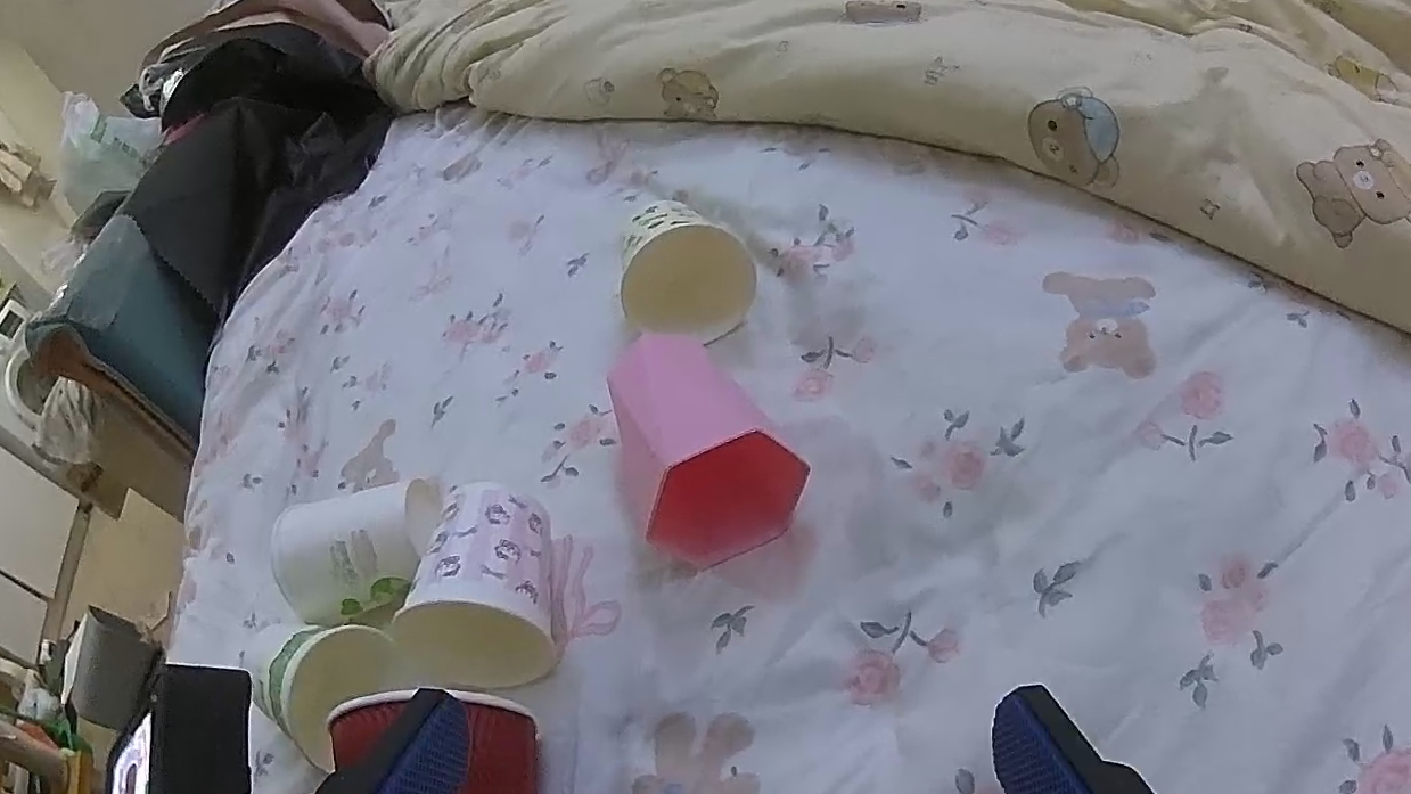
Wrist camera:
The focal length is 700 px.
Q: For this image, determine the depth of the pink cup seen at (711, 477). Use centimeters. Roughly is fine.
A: Approximately 26 cm.
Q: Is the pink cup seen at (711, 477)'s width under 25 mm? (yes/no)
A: No.
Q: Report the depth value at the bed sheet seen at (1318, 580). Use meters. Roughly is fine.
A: Its depth is about 0.18 m.
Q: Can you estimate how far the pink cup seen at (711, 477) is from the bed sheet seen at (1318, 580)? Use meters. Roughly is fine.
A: Best guess: 0.23 m.
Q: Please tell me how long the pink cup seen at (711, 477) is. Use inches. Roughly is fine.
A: Looks like 4 in.
